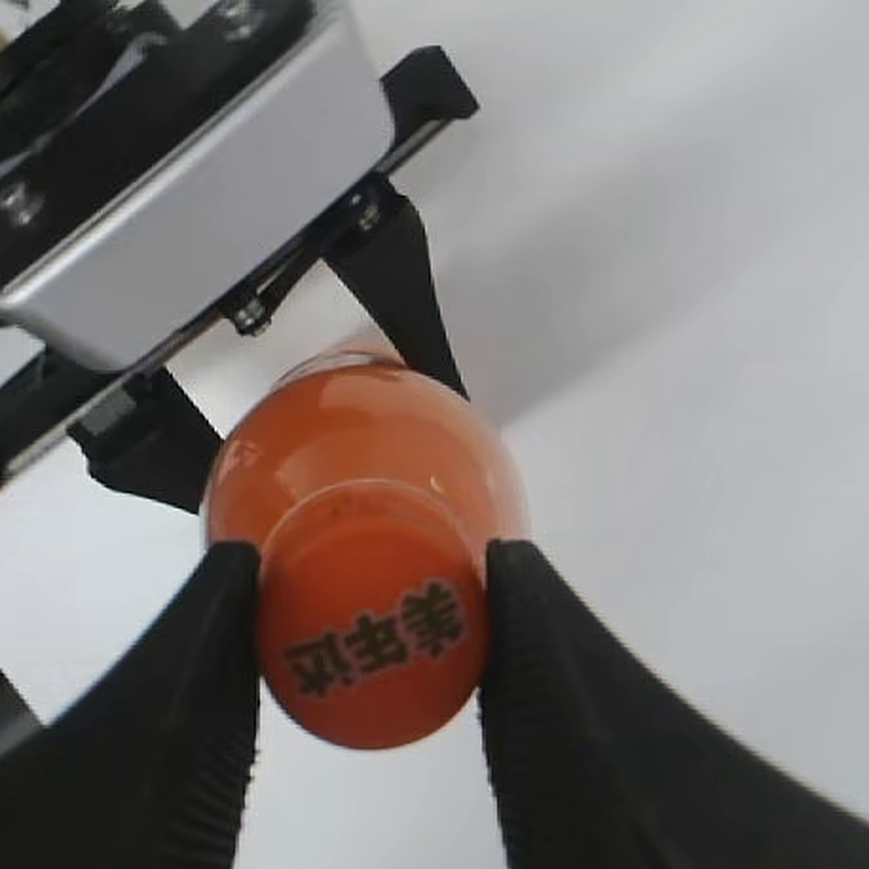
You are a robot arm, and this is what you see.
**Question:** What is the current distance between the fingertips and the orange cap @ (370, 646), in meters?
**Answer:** 0.009m

